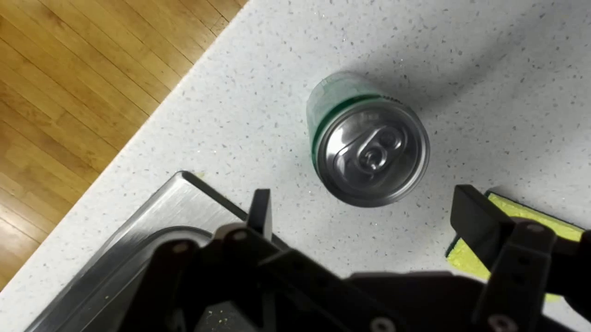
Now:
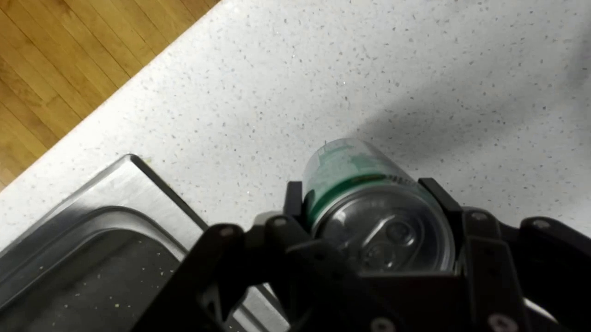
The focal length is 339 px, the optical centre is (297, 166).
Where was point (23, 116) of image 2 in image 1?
[35, 138]
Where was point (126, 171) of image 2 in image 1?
[180, 189]
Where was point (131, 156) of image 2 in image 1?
[182, 172]
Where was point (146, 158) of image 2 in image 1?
[198, 172]
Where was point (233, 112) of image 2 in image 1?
[284, 110]
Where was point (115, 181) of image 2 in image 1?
[170, 200]
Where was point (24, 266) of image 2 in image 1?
[91, 298]
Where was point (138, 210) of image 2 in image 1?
[198, 228]
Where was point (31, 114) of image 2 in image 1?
[42, 134]
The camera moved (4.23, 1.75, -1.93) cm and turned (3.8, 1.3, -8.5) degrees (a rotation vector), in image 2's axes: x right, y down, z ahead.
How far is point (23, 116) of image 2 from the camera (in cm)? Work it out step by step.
Match in image 1: (35, 138)
Lens distortion: small
With the camera's turn undone = (35, 138) rotated by (-3.8, -1.3, 8.5) degrees = (30, 121)
Disparity in x = 30 - 23 = 7 px, too small to triangulate
Estimated depth: about 122.8 cm
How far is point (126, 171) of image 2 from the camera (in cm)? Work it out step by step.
Match in image 1: (180, 189)
Lens distortion: small
With the camera's turn undone = (180, 189) rotated by (-3.8, -1.3, 8.5) degrees = (167, 194)
Disparity in x = 167 - 126 = 41 px
Pixels from centre = 167 - 297 = -130 px
Depth = (focal length * move right - pixels from centre * move ahead) / disparity = (339 * 4.23 - (-130) * (-1.93)) / 41 = (1433.97 - 250.9) / 41 = 1183.07 / 41 = 28.9 cm
